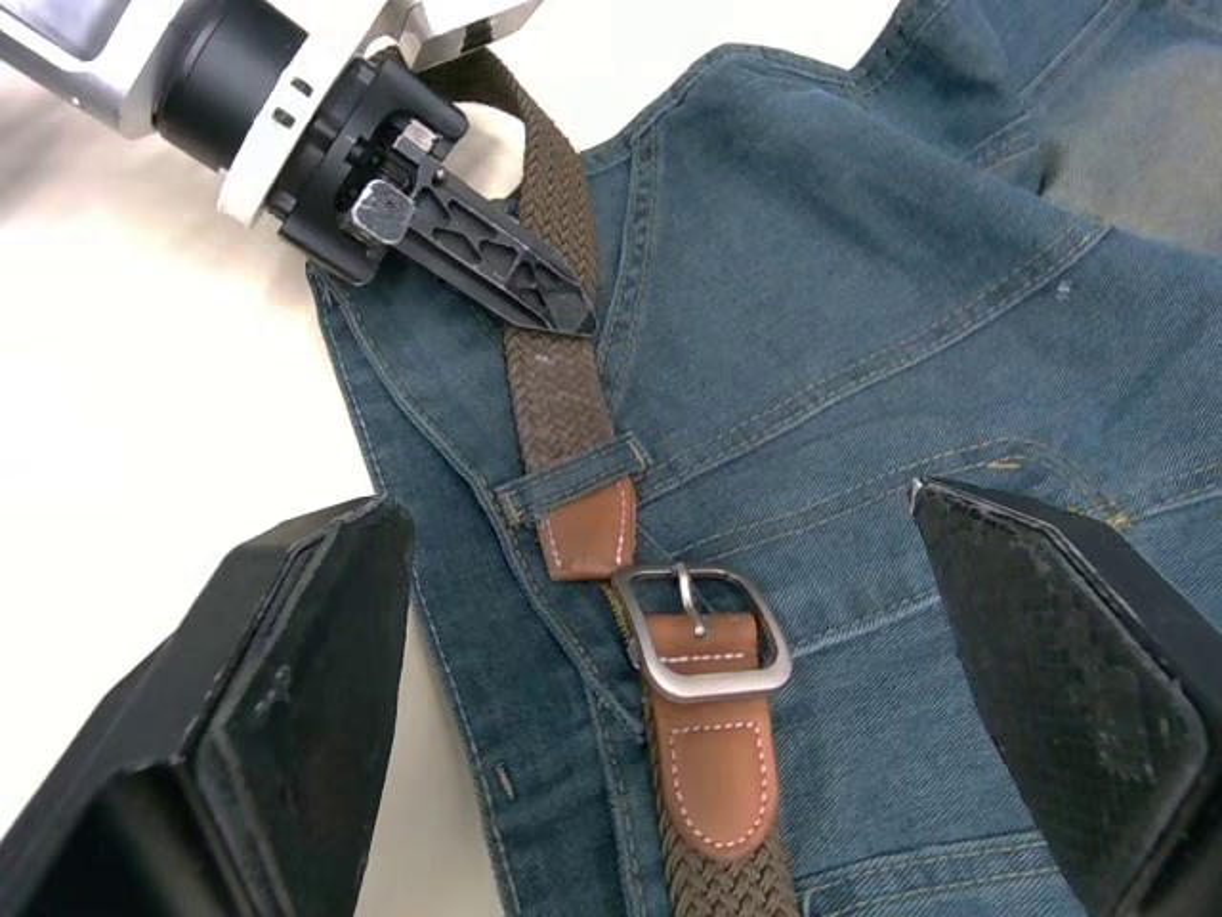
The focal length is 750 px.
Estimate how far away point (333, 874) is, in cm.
7.0
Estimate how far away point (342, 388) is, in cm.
25.2
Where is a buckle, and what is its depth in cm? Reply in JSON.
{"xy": [715, 686], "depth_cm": 19.2}
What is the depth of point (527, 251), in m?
0.23
